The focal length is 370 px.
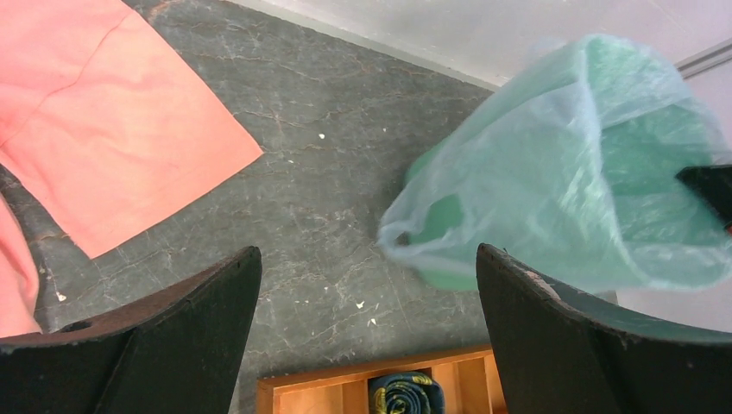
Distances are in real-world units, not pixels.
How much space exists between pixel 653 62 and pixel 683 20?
1.190ft

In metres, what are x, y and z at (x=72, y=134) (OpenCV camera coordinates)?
(-0.246, -0.060, 0.303)

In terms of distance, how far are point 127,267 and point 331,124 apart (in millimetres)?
264

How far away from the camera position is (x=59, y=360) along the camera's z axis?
0.173 feet

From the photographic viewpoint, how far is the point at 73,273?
289 millimetres

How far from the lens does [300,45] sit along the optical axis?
463 millimetres

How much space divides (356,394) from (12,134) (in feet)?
1.17

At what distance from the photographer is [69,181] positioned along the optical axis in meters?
0.30

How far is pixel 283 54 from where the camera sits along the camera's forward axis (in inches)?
17.53

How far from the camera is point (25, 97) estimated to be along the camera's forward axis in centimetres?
28.4

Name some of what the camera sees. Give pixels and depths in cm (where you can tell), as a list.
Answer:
- bin (453,274)
- salmon-pink cloth (104,121): 31.8 cm
- bag (562,181)

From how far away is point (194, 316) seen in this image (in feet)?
0.30

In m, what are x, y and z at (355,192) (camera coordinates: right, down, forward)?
(-0.020, -0.019, 0.454)

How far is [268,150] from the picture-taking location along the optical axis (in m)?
0.41

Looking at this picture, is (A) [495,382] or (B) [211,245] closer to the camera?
(B) [211,245]

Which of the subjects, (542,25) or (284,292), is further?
(542,25)

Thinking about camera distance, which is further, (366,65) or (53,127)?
(366,65)

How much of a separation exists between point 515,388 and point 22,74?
40.0cm
